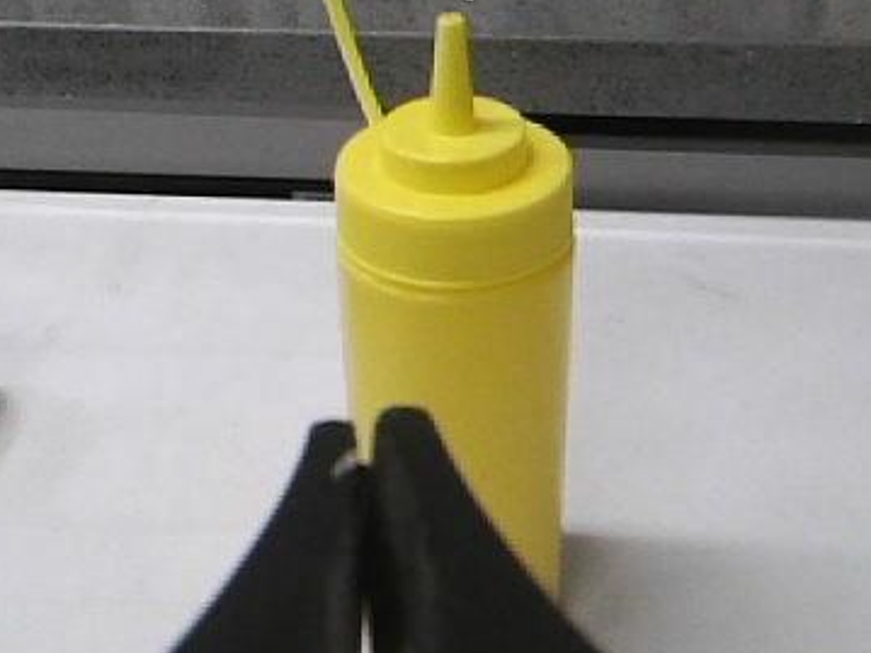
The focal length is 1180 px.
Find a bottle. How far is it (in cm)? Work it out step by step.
Pixel: (450, 188)
Endpoints: (340, 258), (571, 230)
Span in pixels = √((571 - 340)² + (258 - 230)²) = 233 px
Physical span ≈ 5.5 cm
Distance from the camera = focal length × physical span / span in pixels = 1180 × 5.5 / 233 = 27.9 cm
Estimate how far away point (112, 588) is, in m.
0.385
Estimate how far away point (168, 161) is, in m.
0.613
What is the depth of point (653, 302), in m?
0.509
